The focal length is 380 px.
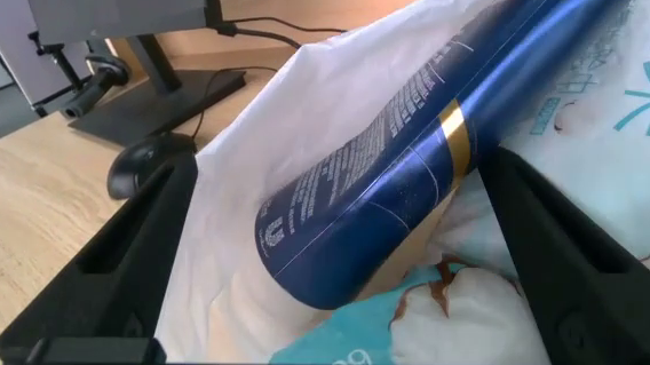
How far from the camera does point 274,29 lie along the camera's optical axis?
57.1 cm

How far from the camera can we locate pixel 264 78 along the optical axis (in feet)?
1.609

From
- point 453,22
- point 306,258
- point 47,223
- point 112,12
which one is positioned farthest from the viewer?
point 112,12

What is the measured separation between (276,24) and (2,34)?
73.0cm

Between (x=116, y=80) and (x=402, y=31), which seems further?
(x=116, y=80)

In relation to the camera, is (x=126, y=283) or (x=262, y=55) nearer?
(x=126, y=283)

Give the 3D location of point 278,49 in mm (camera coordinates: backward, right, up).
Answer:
(-565, -70, 203)

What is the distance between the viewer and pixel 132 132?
0.433m

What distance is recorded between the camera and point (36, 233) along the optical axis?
312 mm

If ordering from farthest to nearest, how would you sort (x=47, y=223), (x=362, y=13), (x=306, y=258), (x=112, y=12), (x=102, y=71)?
1. (x=102, y=71)
2. (x=362, y=13)
3. (x=112, y=12)
4. (x=47, y=223)
5. (x=306, y=258)

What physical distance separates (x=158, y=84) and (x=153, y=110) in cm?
5.7

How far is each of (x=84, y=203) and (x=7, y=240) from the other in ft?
0.220

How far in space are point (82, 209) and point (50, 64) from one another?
84.8cm

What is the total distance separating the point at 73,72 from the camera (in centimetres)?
95.7

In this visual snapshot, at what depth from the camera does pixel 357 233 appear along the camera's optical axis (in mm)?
103

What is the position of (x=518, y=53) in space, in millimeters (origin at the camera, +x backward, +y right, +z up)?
(-96, 49, 33)

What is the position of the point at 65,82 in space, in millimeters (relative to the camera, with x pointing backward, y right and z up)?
(-976, -700, 269)

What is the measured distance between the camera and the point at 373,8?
469mm

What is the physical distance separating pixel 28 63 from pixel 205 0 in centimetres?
88.9

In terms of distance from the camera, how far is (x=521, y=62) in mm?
96

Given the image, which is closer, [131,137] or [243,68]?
[131,137]

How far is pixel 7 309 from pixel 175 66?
49.6cm

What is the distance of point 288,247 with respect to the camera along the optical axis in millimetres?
113
